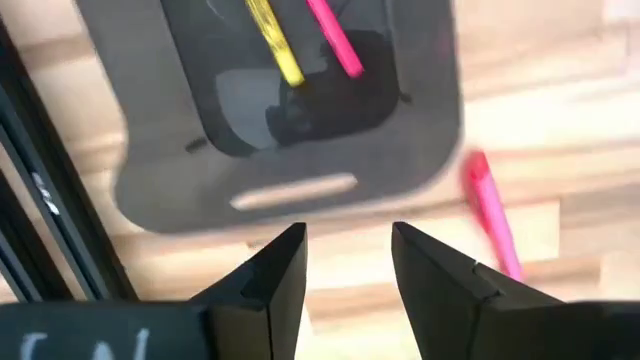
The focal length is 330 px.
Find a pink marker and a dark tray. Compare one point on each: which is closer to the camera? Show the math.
Pink marker: at (333, 38), depth ≈ 17.4 cm
Dark tray: at (150, 150), depth ≈ 20.8 cm
Compare the depths: 17.4 < 20.8
Closer to the camera: pink marker
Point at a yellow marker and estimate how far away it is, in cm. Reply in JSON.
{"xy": [272, 39], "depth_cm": 17.6}
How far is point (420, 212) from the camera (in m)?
0.210
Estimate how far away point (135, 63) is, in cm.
19.1
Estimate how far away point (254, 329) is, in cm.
5.0
